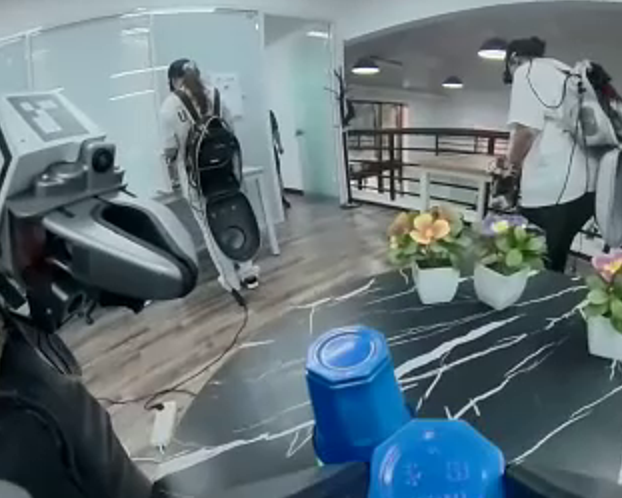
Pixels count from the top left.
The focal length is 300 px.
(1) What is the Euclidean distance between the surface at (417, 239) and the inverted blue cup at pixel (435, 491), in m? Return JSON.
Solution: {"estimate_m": 0.369}
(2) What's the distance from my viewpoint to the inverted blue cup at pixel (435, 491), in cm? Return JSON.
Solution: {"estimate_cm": 7.8}
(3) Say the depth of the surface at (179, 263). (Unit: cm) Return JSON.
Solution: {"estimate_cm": 20.5}
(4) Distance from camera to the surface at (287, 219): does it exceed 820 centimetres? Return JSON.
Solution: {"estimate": false}
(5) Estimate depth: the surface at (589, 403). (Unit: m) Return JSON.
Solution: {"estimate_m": 0.201}
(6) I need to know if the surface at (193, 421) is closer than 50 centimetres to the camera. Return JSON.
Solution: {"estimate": true}
